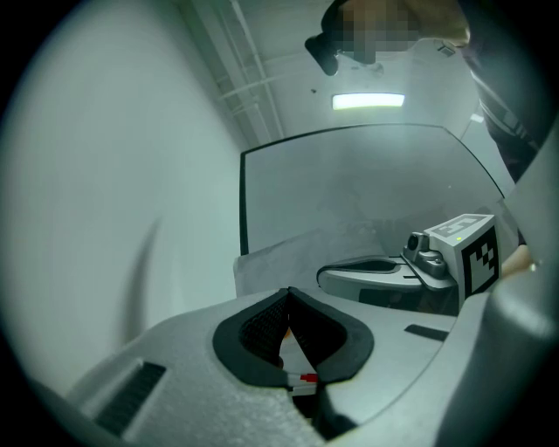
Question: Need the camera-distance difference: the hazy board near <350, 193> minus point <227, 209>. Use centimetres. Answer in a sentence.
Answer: Depth difference is -62.5 cm.

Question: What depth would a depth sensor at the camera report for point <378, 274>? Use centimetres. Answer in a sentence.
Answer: I'd say 12.2 cm.

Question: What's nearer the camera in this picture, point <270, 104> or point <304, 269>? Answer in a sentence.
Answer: The nearer one is point <304, 269>.

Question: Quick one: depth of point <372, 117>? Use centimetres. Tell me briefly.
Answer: About 202.1 cm.

